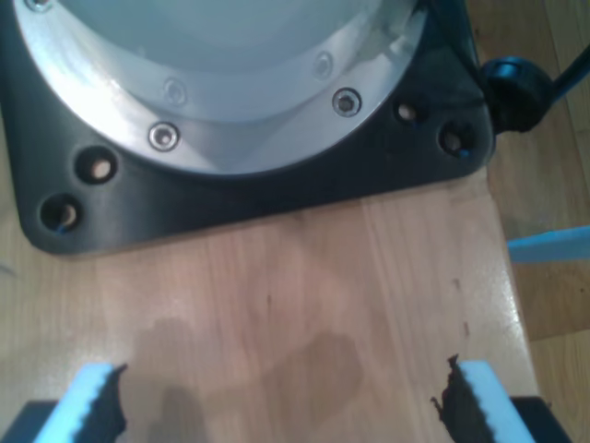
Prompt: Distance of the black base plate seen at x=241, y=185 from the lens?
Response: 15.9 centimeters

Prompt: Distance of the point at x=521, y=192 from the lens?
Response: 97.2 centimeters

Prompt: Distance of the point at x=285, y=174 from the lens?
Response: 15.9 centimeters

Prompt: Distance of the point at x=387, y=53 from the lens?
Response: 12.7 centimeters

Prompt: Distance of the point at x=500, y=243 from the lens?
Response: 17.8 centimeters

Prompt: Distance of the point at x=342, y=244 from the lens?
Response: 17.5 centimeters

